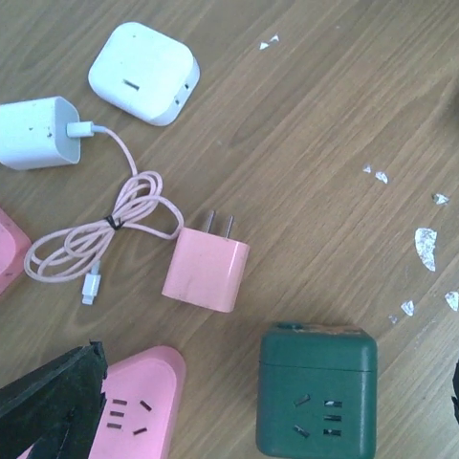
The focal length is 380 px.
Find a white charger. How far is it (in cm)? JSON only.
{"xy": [32, 134], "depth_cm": 23.9}
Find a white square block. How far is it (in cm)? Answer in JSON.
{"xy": [144, 73], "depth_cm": 24.9}
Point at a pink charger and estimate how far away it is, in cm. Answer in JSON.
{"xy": [207, 271], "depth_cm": 21.7}
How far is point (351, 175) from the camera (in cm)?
24.4
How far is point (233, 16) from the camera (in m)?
0.268
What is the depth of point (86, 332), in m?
0.246
